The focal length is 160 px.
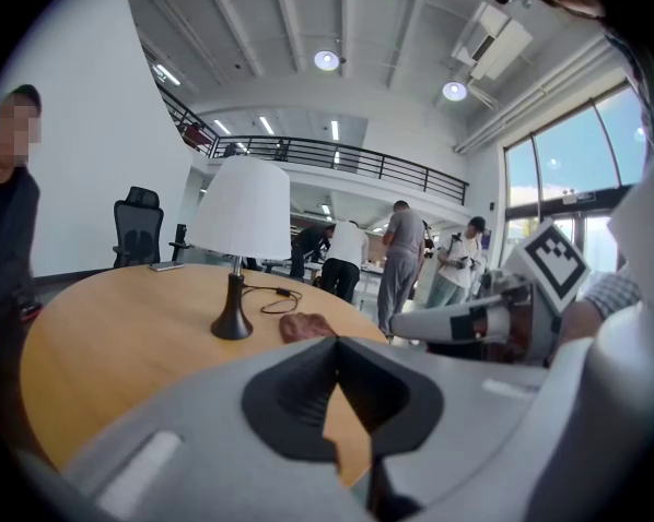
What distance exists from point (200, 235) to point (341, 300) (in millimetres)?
598

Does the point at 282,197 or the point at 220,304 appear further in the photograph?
the point at 220,304

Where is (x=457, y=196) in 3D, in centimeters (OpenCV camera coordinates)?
(339.5, -167.9, 341.6)

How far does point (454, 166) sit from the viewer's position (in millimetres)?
3311

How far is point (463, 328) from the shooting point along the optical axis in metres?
0.10

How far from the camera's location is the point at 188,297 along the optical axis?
401 mm

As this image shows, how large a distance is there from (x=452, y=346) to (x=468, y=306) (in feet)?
0.12

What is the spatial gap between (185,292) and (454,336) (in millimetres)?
637

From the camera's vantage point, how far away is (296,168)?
11.703ft

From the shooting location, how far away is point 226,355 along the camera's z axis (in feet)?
0.84

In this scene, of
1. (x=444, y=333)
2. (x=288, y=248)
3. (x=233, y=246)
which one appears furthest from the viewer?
(x=288, y=248)

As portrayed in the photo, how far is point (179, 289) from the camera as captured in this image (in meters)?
0.42

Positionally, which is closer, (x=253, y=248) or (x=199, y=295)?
(x=253, y=248)

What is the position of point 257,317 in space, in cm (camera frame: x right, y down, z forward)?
(-19.1, 15.6, 42.3)

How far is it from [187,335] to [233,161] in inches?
13.74

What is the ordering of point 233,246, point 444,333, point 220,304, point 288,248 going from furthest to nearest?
point 220,304 → point 288,248 → point 233,246 → point 444,333

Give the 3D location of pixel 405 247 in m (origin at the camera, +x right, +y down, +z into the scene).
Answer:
(0.754, -0.130, 1.491)

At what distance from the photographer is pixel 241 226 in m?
0.23

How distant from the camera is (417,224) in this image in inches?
59.60

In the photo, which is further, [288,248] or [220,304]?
[220,304]

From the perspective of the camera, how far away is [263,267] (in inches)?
67.47

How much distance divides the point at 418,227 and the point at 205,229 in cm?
174.0

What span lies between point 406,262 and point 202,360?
1.57m
